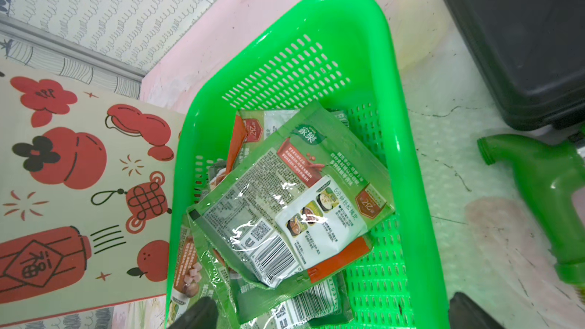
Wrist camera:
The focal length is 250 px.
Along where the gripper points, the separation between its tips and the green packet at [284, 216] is 11.8 cm.
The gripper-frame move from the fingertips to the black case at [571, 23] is 12.1 cm right, 9.3 cm up and 7.9 cm forward.
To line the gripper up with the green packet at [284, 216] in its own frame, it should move 4.1 cm left and 4.9 cm down.
